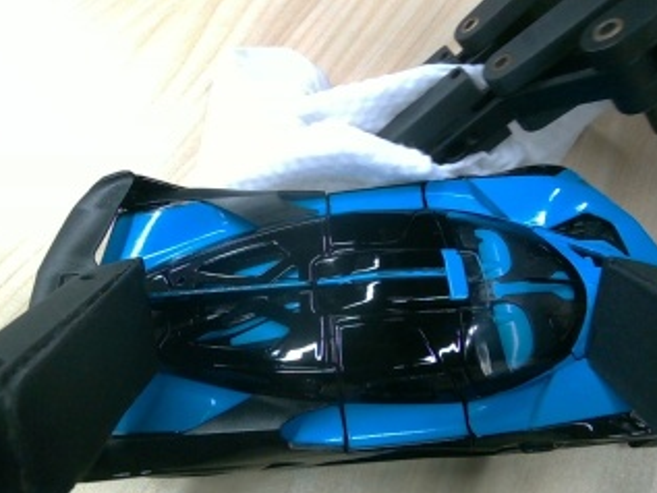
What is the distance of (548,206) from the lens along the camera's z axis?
9.4 cm

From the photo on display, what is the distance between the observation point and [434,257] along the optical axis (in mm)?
94

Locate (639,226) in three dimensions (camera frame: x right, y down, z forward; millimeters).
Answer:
(66, -4, 94)

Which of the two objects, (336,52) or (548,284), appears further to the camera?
(336,52)

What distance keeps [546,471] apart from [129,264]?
104 mm

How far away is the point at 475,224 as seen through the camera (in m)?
0.09

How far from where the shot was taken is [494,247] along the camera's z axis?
0.09 metres

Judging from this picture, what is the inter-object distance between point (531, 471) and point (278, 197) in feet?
0.29

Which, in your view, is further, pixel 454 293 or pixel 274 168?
pixel 274 168

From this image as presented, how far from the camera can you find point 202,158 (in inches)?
6.01

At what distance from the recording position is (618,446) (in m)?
0.11

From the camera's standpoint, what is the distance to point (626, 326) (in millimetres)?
74

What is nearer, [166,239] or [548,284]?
[548,284]

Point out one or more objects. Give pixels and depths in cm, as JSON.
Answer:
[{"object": "blue-and-black toy car", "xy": [353, 317], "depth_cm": 9.2}]

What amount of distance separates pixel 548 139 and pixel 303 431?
10.4 cm

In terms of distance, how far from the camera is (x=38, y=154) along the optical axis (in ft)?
0.53

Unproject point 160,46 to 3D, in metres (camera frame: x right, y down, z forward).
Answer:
(-0.070, -0.084, 0.187)

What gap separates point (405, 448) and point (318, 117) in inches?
3.29
